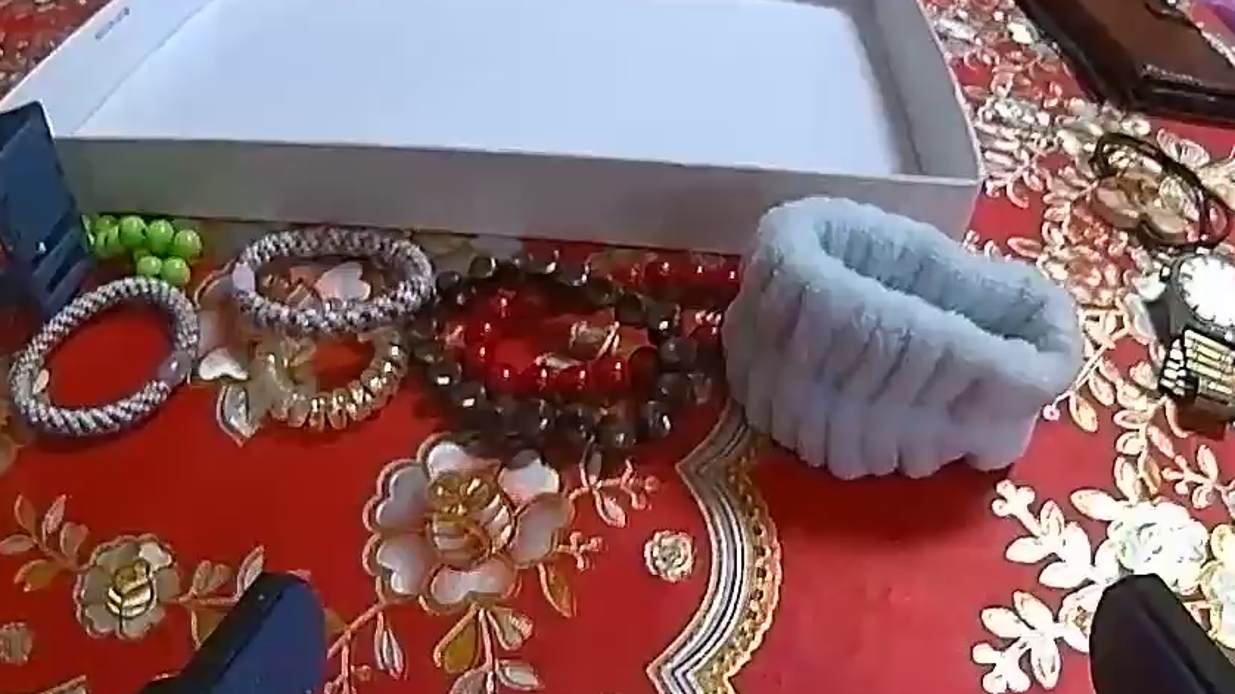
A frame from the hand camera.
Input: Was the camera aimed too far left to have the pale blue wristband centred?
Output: yes
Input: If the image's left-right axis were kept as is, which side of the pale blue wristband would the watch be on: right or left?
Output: right
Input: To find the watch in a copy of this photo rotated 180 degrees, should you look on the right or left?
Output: left
